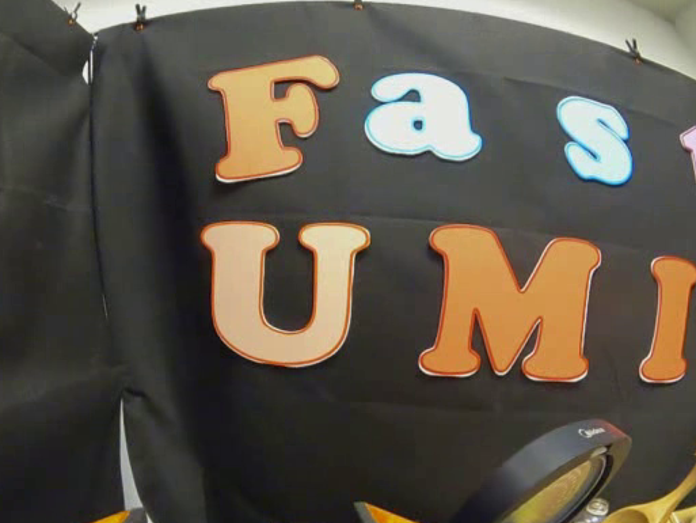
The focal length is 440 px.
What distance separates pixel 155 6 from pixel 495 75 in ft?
2.827

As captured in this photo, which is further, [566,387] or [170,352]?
[170,352]

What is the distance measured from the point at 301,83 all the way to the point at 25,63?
1.866 feet

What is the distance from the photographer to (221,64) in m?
0.870

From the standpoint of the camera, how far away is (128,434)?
816 millimetres

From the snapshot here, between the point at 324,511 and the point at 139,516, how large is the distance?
84.5 cm

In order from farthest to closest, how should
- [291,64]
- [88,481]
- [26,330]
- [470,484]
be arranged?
[291,64] → [470,484] → [88,481] → [26,330]

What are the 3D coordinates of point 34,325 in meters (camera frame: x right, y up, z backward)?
(-0.522, -0.106, -0.582)

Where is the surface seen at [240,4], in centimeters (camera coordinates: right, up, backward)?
(-20.7, 74.2, -88.8)

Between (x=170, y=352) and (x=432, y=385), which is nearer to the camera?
(x=432, y=385)

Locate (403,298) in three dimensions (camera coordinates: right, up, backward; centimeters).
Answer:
(10.5, -7.5, -80.6)

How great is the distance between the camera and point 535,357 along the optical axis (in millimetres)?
779

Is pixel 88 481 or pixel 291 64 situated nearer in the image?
pixel 88 481

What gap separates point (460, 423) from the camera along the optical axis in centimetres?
78.1

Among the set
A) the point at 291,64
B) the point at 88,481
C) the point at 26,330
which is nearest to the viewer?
the point at 26,330

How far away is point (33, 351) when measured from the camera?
0.566m

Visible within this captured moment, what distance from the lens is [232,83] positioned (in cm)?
86.5

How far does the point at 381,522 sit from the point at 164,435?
0.926 meters

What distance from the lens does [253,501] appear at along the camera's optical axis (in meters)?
0.846

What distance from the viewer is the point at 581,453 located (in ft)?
0.973

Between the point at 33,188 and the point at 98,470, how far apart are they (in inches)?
25.96

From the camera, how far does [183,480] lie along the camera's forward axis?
866 mm

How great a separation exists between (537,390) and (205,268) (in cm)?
73.7
